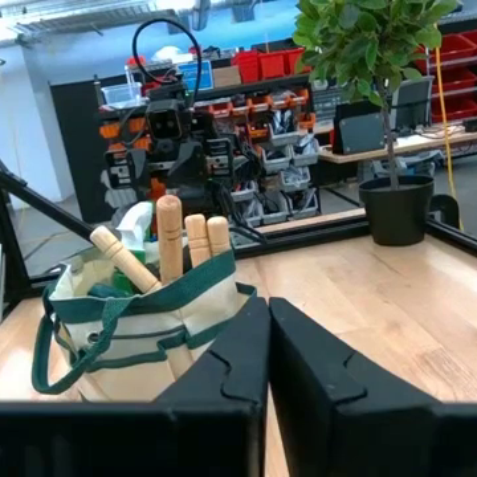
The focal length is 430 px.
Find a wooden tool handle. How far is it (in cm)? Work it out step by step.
Location: (221, 236)
Edge pixels: (216, 218), (222, 252)
Span in pixels = sqrt((222 - 216)^2 + (252 - 218)^2) = 35 px
Real span ≈ 2.6 cm
Distance = focal length * real span / span in pixels = 430 * 2.6 / 35 = 31.9 cm
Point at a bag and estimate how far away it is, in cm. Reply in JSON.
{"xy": [133, 339], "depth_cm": 30.3}
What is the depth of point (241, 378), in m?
0.065
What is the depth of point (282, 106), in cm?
237.8
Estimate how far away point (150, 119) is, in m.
0.595
